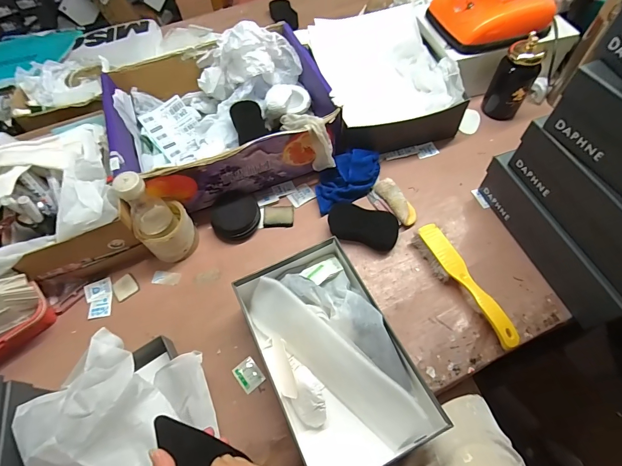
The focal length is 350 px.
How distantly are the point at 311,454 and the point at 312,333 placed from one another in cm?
16.1

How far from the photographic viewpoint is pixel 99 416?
417 mm

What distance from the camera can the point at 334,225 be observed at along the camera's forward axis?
2.074 ft

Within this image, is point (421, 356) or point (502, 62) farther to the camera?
point (502, 62)

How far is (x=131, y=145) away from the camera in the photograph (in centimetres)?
63.0

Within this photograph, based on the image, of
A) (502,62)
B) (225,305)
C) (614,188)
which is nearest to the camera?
(614,188)

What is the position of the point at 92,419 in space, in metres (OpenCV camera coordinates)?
(-0.260, 0.221, 0.413)

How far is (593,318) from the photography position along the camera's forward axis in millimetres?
513

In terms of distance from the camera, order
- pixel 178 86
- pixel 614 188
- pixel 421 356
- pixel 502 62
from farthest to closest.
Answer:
pixel 178 86, pixel 502 62, pixel 421 356, pixel 614 188

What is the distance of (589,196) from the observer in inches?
18.13

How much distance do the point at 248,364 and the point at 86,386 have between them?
215 mm

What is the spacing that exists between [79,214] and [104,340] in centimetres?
20.6

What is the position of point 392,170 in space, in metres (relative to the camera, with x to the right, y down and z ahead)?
(0.166, -0.128, 0.715)

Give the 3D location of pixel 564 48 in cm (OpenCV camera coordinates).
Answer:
(52.7, -38.4, 72.5)

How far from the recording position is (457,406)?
52.5 centimetres

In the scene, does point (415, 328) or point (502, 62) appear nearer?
point (415, 328)

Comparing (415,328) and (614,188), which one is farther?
(415,328)

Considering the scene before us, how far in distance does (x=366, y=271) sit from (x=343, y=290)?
116 mm

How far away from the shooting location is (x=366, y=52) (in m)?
0.80

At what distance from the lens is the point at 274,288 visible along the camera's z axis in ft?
1.72

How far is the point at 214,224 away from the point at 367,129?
13.51 inches

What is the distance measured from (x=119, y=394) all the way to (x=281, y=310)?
22.9cm

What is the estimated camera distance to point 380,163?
72.6cm
